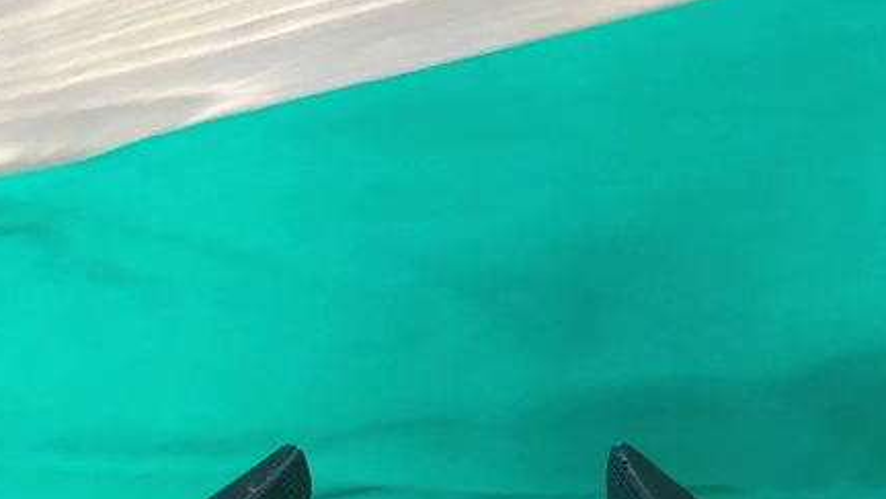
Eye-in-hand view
> Sideways distance, fingertips to the green fabric at x=677, y=231?
A. left: 0.054 meters B. right: 0.054 meters
B
> How far forward until the jaws are level with the green fabric at x=677, y=231?
A. 0.200 meters B. 0.071 meters C. 0.142 meters D. 0.101 meters
B
